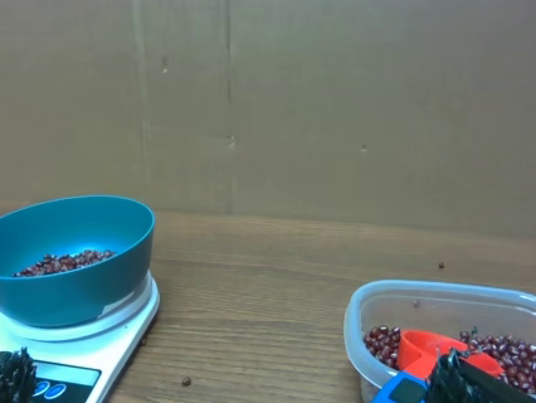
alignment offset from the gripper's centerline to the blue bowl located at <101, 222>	Left by 15cm and down by 11cm
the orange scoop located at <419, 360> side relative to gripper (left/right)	Right
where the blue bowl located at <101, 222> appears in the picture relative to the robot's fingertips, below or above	Above
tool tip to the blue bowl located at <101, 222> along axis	34cm
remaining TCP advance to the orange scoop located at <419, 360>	13cm
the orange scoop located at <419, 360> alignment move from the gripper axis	Right by 12cm and down by 12cm
